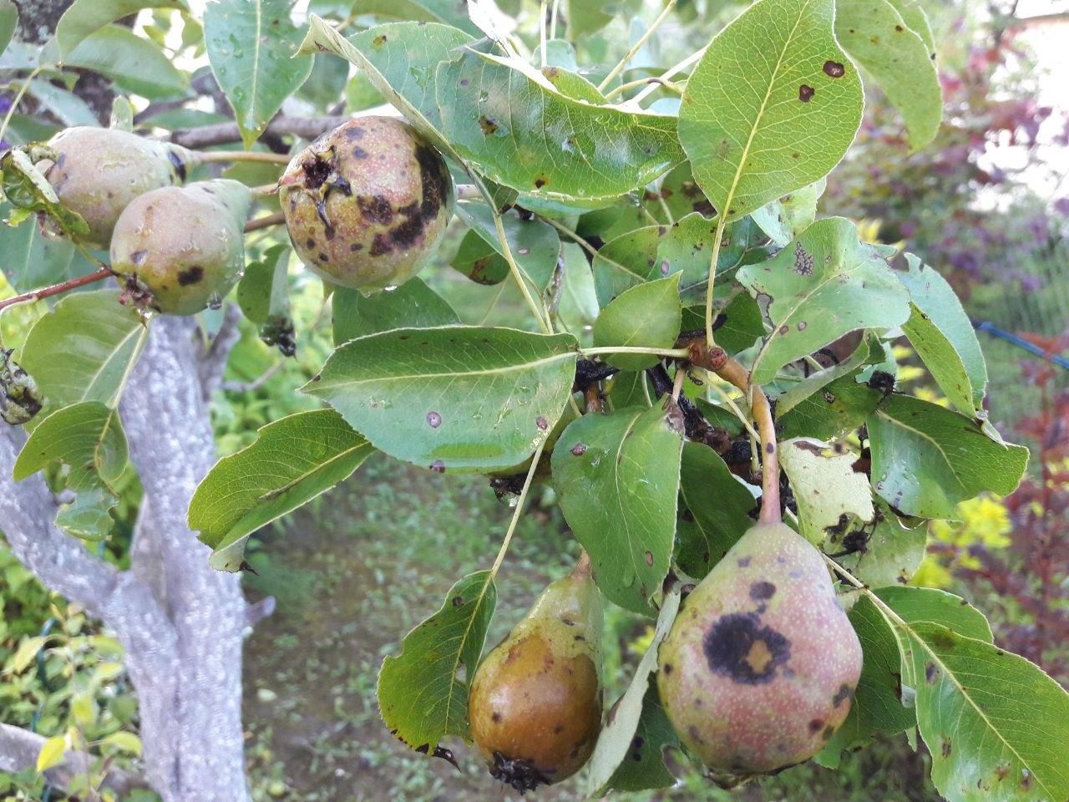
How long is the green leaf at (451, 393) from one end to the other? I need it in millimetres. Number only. 67
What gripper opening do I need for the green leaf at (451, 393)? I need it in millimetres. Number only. 36
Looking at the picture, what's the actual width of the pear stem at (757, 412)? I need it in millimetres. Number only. 5
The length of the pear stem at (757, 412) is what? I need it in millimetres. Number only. 51
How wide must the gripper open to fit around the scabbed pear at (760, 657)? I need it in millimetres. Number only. 44
